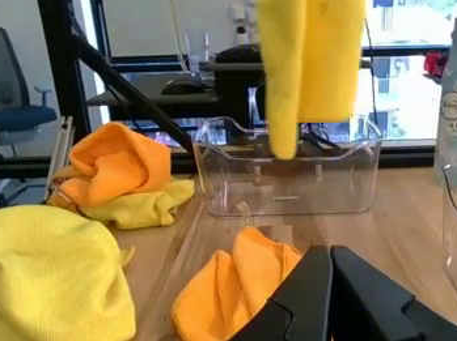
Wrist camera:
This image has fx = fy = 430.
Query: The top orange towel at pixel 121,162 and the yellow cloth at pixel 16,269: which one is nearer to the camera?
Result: The yellow cloth
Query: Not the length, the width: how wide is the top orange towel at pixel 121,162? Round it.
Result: 13 cm
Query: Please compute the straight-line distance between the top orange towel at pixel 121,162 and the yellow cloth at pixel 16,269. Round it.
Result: 27 cm
